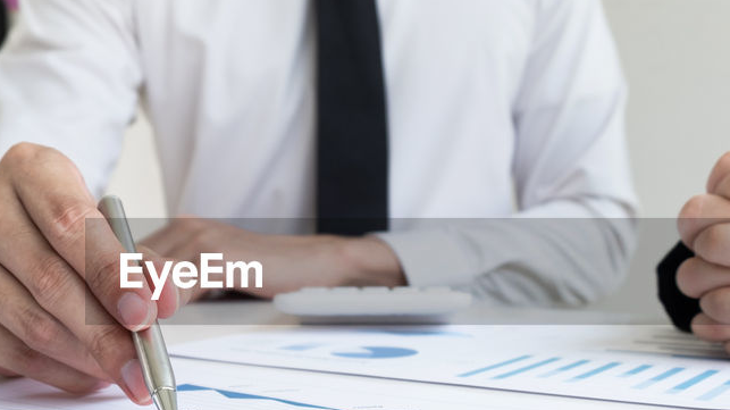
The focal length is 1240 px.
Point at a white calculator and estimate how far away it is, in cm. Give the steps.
Position in the image: (374, 303)
Edge pixels: (273, 304), (469, 303)
Size in the image = √((469 − 273)² + (304 − 303)²) = 196 px
Real size ≈ 10.5 cm
Depth = focal length × real size ÷ size in the image = 1240 × 10.5 ÷ 196 = 66.4 cm
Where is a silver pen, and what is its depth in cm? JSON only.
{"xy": [147, 335], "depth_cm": 47.0}
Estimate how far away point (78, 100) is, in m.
0.991
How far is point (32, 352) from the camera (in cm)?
52.8
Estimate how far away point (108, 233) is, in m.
0.505
